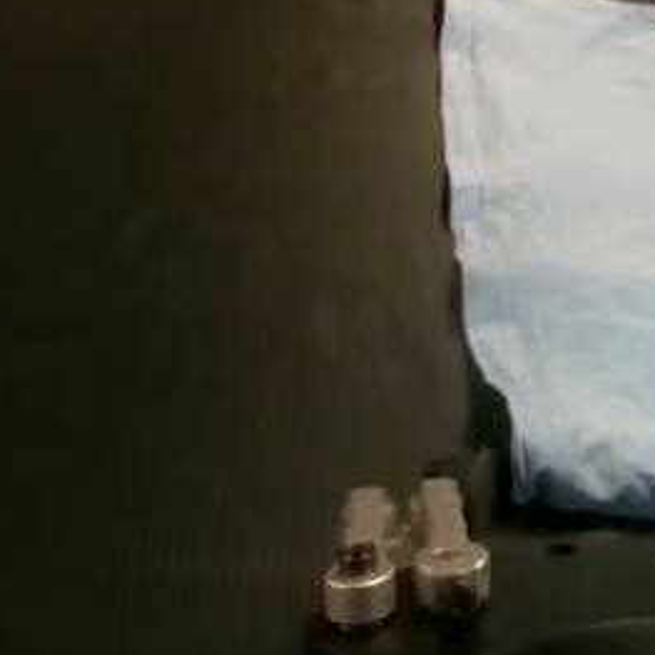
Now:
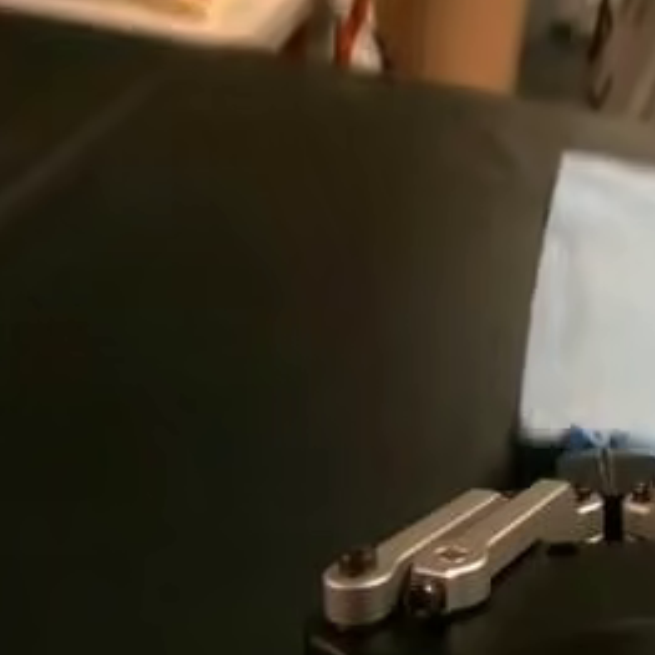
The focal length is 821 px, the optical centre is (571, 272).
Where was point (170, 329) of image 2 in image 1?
out of view
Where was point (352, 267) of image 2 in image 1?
[157, 95]
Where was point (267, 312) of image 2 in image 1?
[35, 146]
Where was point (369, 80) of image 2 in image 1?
out of view
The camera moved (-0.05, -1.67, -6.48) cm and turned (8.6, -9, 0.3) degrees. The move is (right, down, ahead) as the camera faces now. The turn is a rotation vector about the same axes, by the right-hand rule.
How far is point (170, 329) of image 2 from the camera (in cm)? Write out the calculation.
In image 1: out of view, so can't triangulate
Depth ~ 36.4 cm
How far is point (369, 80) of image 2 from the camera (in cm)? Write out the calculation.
In image 1: out of view, so can't triangulate
Depth ~ 65.4 cm
